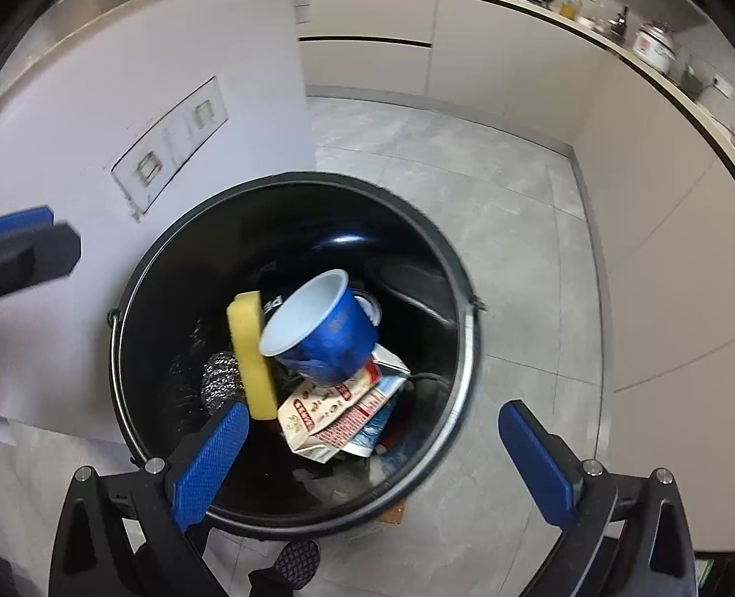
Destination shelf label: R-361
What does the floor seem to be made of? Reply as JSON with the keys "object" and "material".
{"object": "floor", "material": "tile"}
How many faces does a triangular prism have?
Five faces
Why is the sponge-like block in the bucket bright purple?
The sponge-like block isn't purple; it's yellow.
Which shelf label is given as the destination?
The destination shelf label is R-361.
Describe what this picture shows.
A black bucket holding a blue cup, a yellow block, a crumpled carton and other rubbish is seen from above in a kitchen, with gripper fingers at the edges of the view.
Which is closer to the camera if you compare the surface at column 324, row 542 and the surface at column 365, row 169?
the surface at column 324, row 542
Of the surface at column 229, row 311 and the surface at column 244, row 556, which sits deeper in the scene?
the surface at column 244, row 556
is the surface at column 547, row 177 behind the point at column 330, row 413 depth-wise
yes
